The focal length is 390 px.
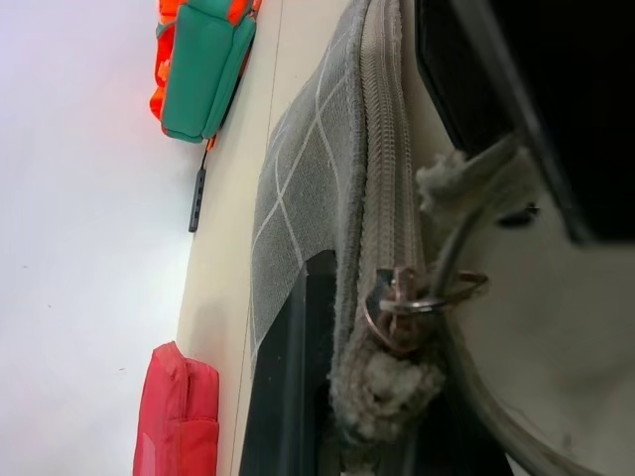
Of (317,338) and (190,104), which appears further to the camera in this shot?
(190,104)

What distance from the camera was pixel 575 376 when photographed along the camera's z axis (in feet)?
0.241

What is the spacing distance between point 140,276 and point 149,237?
0.216ft

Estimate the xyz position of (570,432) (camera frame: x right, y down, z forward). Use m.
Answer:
(0.048, 0.036, 0.072)

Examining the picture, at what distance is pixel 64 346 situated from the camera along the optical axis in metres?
0.581

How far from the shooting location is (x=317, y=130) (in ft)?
0.366

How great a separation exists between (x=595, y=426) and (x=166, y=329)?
656mm

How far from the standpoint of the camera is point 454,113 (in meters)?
0.069

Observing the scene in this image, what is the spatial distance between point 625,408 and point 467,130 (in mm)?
55

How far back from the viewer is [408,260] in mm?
67

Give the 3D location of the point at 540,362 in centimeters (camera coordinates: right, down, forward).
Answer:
(4.6, 2.5, 7.9)

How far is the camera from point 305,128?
0.388ft

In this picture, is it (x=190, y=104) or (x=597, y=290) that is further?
(x=190, y=104)

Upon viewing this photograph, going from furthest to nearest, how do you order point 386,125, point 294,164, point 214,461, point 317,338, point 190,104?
point 190,104
point 214,461
point 294,164
point 386,125
point 317,338

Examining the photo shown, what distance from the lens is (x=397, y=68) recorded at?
10.5cm

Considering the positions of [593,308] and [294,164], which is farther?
[294,164]

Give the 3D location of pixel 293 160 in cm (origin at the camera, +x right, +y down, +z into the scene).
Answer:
(-0.7, -2.5, 12.1)

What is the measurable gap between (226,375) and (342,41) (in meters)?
0.256

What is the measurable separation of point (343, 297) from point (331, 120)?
57 mm

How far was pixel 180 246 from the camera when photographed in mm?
678

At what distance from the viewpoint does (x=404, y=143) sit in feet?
0.277

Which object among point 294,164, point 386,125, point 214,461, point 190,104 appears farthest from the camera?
point 190,104

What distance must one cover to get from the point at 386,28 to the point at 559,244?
7.7 cm
